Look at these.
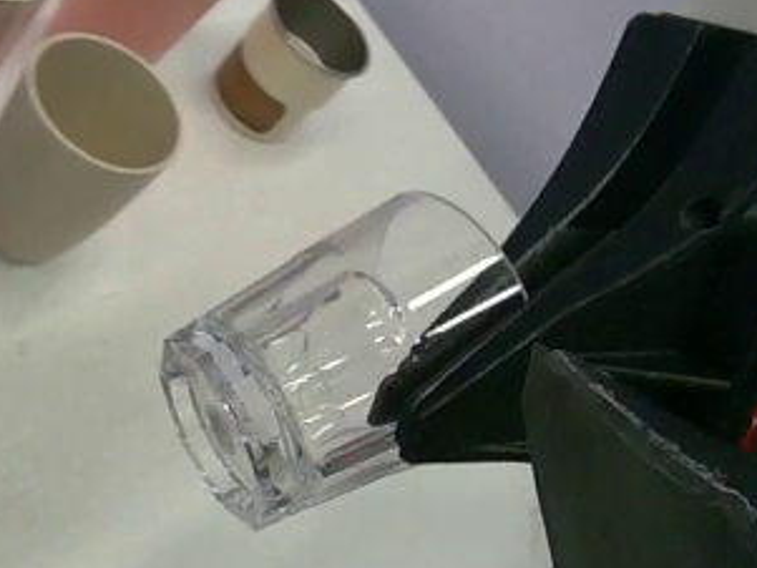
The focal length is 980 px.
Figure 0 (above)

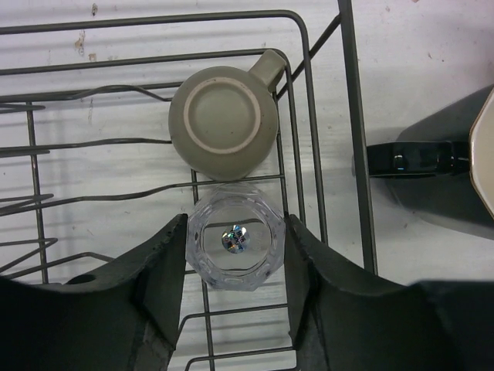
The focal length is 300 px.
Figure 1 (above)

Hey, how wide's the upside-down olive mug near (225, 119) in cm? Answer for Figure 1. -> 5.8
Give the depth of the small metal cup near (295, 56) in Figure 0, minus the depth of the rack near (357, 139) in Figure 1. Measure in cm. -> 48.1
